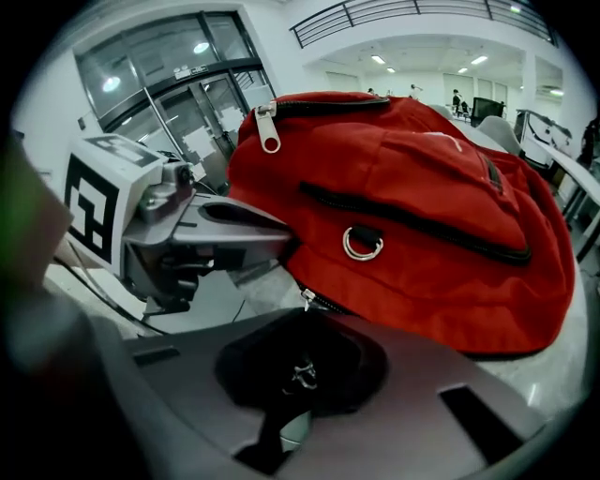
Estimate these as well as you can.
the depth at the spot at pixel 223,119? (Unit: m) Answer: ~2.028 m.
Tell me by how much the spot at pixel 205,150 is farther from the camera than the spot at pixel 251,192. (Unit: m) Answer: ~1.889 m.
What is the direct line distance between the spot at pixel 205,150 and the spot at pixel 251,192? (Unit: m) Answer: ~3.039 m.
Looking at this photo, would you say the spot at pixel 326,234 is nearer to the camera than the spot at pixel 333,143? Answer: No.
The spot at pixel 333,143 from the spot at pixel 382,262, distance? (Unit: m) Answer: ~0.095 m.
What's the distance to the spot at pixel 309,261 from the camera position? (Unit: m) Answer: ~0.125 m.
